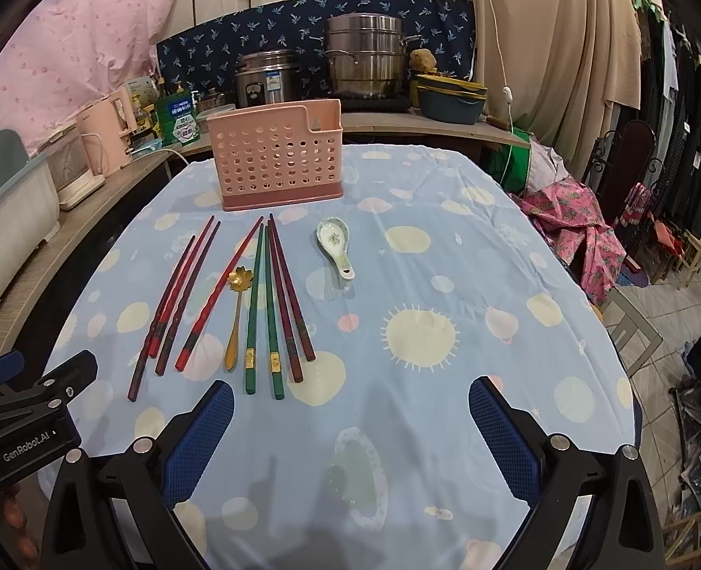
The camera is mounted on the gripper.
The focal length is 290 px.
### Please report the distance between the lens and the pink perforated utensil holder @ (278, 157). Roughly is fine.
36 cm

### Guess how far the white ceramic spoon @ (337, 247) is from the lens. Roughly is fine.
33 cm

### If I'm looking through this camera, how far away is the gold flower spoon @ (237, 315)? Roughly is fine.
26 cm

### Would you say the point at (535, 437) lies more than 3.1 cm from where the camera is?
yes

